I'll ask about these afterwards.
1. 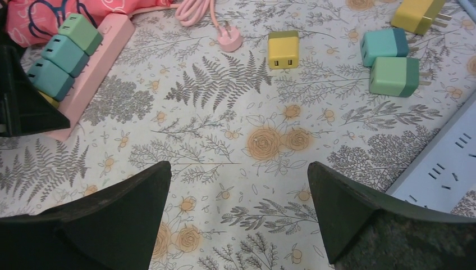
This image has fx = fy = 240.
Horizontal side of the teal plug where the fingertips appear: left
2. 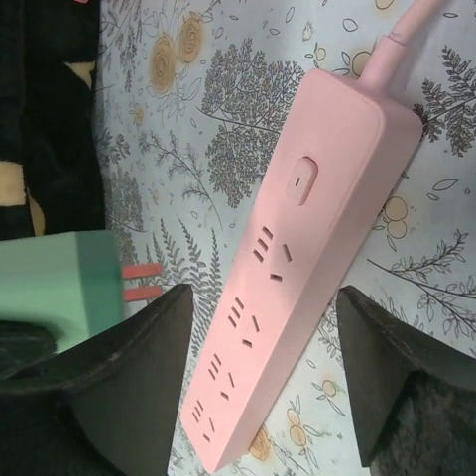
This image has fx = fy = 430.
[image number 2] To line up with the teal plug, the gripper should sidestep left.
